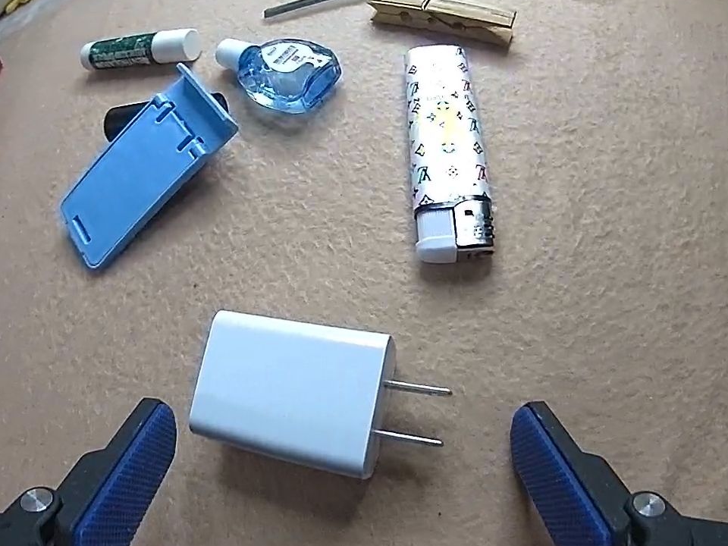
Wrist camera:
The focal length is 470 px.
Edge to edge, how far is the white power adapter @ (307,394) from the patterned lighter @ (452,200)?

28 mm

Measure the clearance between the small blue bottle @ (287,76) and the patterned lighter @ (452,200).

23 mm

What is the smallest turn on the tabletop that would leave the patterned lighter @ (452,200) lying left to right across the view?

89°

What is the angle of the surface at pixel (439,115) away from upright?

88°

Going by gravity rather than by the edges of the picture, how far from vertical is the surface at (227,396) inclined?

89°

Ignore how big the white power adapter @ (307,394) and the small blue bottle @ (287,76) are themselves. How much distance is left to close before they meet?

76 mm

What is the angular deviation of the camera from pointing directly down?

22°

